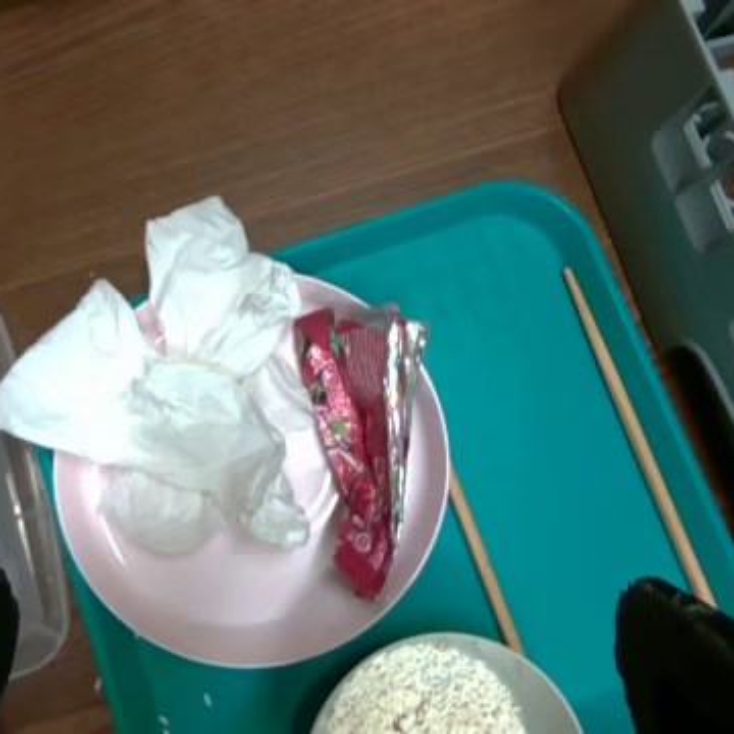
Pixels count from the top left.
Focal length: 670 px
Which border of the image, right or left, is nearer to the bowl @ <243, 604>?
left
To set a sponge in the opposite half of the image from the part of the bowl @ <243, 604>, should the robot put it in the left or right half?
right
